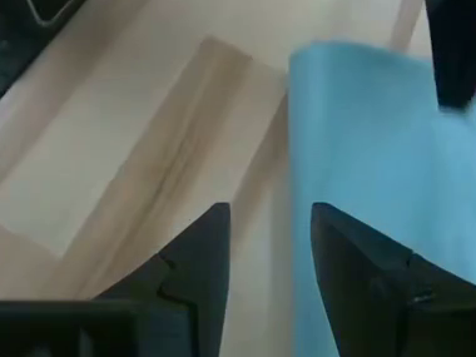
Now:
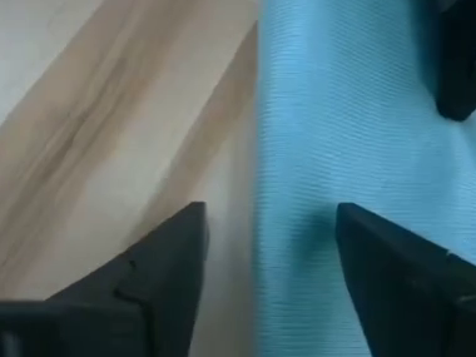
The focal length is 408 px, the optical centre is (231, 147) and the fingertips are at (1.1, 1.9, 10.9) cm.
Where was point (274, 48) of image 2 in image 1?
[300, 107]
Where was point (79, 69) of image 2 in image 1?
[163, 133]
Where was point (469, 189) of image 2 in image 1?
[454, 209]
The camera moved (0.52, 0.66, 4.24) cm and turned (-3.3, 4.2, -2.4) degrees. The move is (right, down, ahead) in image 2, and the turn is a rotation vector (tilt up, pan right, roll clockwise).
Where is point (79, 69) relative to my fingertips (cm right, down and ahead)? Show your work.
In image 1: (163, 133)
Lens distortion: small
Corrected for the turn = (163, 133) rotated by (3.3, -4.2, 2.4) degrees = (133, 105)
Parallax in x = 133 − 79 = 54 px
Pixels from centre = 133 − 231 = -98 px
Depth = (focal length × move right − pixels from centre × move ahead) ÷ parallax = (408 × 0.52 − (-98) × 4.24) ÷ 54 = (212.16 − (-415.52)) ÷ 54 = 627.68 ÷ 54 = 11.6 cm
Right of the camera = (x − centre x) × depth ÷ focal length = (79 − 231) × 11.6 ÷ 408 = -4.3 cm
Down from the camera = (y − centre y) × depth ÷ focal length = (69 − 147) × 11.6 ÷ 408 = -2.2 cm
From the fingertips = (right, down, depth) − fingertips = (-4.3, -2.2, 11.6) − (1.1, 1.9, 10.9) = (-5.4, -4.1, 0.7) cm
Between the fingers? no
